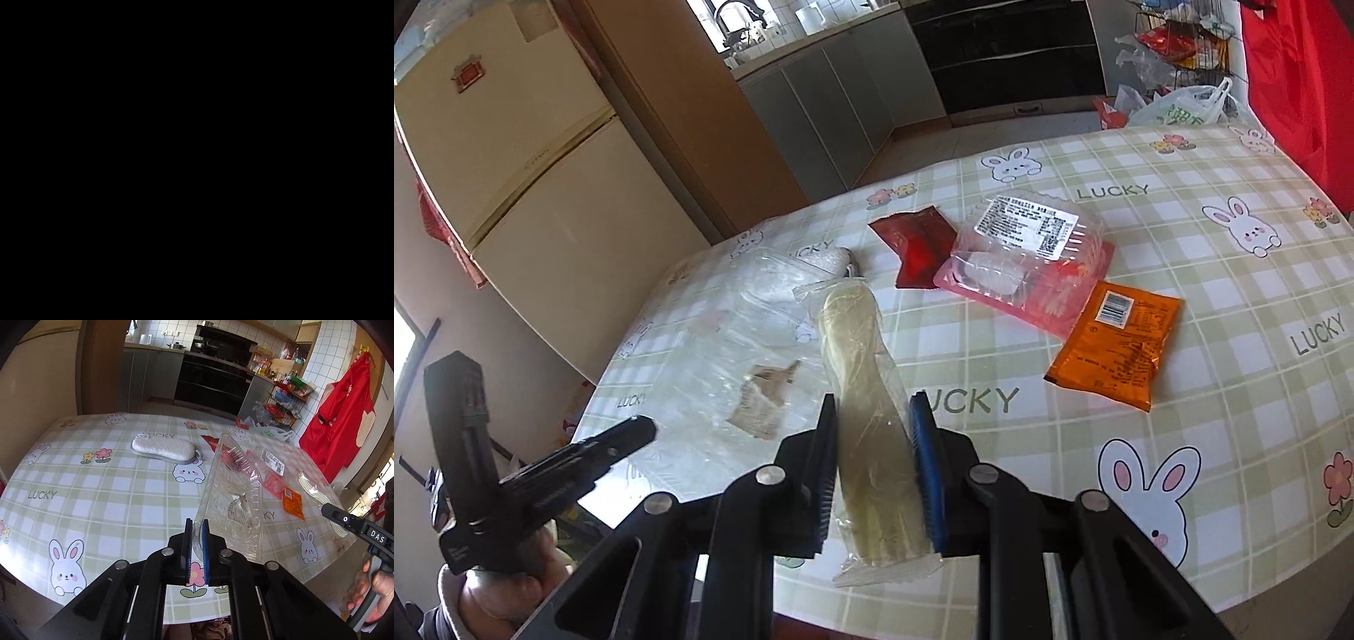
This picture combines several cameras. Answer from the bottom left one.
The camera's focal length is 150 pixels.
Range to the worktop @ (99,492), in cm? 23.6 cm
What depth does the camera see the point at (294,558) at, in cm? 23.6 cm
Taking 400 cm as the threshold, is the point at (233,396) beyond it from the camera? no
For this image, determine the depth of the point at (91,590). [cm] 4.4 cm
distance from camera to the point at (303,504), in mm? 359 mm
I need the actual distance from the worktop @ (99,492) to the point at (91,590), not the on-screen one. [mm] 234 mm
